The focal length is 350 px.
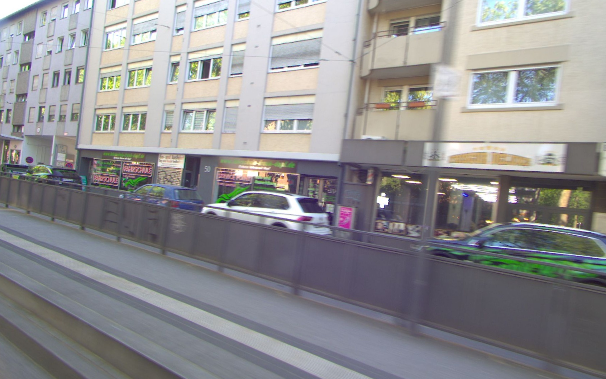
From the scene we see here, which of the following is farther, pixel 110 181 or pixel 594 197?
pixel 110 181

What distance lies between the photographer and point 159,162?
21.4 meters

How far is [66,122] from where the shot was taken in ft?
93.2

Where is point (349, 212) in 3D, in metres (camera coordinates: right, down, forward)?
(1.83, 0.88, 13.68)

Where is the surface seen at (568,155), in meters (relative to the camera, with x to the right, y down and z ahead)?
(6.80, -0.83, 8.95)

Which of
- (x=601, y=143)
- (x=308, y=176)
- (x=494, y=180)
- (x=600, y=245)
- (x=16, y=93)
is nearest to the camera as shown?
(x=600, y=245)

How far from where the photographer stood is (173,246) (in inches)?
241

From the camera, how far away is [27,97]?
32.9m

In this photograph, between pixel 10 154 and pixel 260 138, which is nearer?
pixel 260 138

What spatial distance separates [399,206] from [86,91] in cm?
2383

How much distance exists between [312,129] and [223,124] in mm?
5594

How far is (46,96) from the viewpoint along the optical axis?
30758 mm

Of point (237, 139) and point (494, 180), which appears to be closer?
point (494, 180)

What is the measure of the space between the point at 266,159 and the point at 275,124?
5.46ft

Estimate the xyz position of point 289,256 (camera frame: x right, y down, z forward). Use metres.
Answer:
(-0.18, 0.87, 4.74)

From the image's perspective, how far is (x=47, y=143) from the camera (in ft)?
112

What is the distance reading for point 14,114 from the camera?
34.2 m

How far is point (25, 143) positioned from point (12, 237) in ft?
112

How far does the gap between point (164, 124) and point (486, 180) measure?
57.9 feet

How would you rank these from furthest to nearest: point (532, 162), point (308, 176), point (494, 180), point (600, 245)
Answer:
point (308, 176) > point (494, 180) > point (532, 162) > point (600, 245)

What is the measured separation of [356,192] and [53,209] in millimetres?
9884

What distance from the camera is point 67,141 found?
30.0 meters

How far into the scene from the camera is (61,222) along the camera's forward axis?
8.83 m
